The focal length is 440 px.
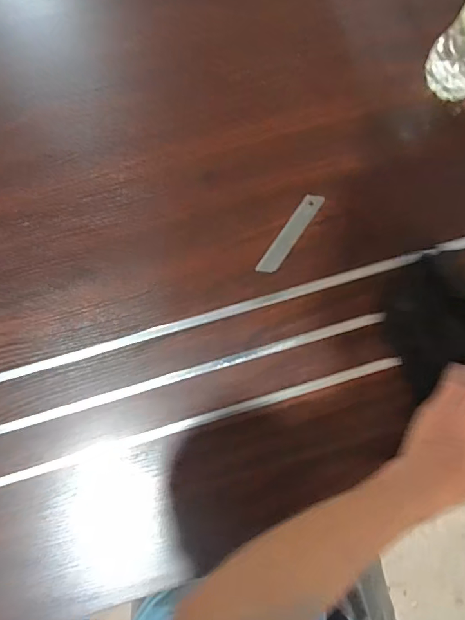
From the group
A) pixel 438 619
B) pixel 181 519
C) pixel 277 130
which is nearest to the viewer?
pixel 181 519

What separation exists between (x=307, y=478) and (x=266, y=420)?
72 millimetres

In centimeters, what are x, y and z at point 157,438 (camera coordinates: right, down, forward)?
(-7.6, 13.2, 45.0)

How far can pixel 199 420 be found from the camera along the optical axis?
45.5 centimetres

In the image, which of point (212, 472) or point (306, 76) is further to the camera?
point (306, 76)

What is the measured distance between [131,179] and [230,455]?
11.97 inches

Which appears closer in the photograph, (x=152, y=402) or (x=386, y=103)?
(x=152, y=402)

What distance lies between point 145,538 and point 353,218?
397 mm

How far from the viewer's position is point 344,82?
510 millimetres

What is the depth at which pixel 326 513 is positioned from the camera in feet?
1.14

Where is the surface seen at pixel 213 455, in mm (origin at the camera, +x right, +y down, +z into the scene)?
(-19, 151, 449)

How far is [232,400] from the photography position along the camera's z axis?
0.46 metres

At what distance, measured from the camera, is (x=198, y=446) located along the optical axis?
1.478 ft

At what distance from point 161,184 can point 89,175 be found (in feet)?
0.25

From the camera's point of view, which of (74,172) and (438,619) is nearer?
(74,172)

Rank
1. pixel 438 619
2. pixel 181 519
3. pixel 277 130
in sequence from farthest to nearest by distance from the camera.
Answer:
pixel 438 619, pixel 277 130, pixel 181 519

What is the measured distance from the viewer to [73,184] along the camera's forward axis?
1.560 feet

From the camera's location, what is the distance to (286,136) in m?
0.49

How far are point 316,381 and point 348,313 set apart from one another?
0.08m

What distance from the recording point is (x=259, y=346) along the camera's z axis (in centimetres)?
46.2

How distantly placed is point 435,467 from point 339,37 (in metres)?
0.48

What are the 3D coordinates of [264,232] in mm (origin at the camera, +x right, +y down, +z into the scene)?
(34, -80, 470)

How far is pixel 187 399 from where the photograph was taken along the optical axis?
455mm
